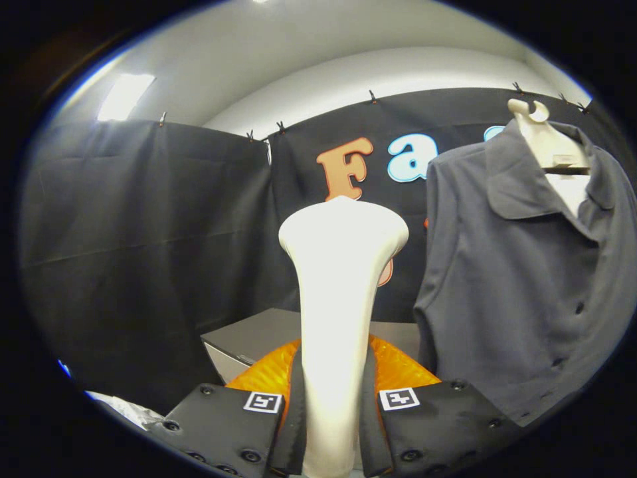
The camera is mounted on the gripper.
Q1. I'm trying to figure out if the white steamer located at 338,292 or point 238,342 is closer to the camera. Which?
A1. The white steamer located at 338,292.

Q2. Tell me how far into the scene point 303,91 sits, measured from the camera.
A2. Approximately 119.6 centimetres.

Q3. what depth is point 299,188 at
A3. Approximately 112.1 centimetres.

